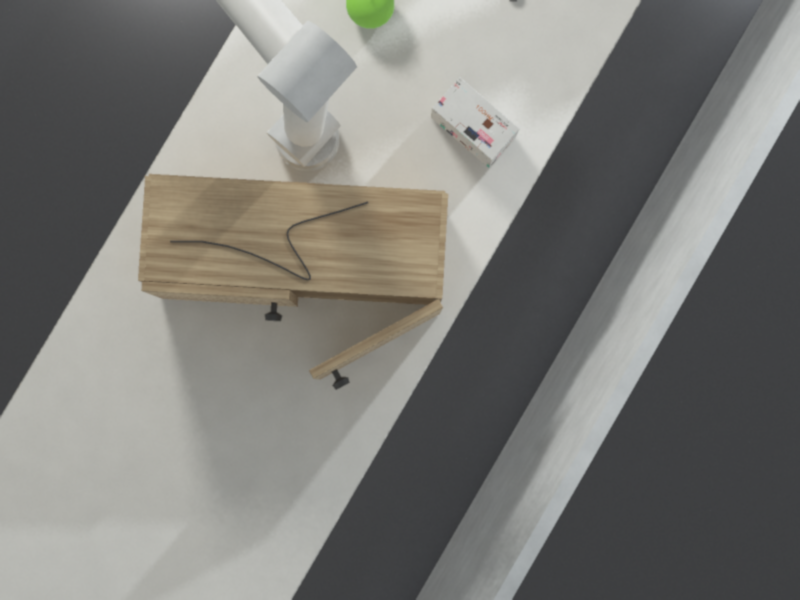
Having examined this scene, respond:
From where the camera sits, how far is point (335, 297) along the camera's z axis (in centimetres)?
230.5

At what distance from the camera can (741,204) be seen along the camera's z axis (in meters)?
3.062

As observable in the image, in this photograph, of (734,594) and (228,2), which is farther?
(734,594)

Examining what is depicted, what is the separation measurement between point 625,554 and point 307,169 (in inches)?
46.65

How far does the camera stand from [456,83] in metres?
2.254

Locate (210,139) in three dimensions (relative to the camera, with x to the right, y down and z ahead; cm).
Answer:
(-29.9, -25.3, 233.0)

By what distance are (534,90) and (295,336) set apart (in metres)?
0.541

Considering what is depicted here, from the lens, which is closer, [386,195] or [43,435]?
[386,195]

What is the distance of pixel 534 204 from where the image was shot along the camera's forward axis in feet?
10.048

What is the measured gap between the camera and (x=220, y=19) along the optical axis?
10.127 ft

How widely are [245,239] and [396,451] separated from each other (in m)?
1.010

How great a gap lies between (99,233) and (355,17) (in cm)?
99.6

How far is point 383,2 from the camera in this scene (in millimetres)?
2276

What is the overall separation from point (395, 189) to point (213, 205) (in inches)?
10.39

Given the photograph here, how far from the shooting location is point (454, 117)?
88.61 inches

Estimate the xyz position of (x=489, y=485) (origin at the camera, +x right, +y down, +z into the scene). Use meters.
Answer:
(0.174, 0.361, 2.872)

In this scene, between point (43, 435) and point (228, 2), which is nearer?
point (228, 2)

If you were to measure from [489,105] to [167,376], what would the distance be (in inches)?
25.70

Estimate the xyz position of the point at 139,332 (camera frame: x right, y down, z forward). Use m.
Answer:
(-0.408, 0.051, 2.312)

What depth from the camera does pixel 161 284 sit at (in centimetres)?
212.6

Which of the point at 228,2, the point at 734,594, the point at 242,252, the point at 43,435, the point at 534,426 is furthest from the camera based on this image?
the point at 734,594

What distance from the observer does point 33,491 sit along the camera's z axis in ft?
7.535

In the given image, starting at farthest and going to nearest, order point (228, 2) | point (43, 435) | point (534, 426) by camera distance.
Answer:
point (534, 426)
point (43, 435)
point (228, 2)
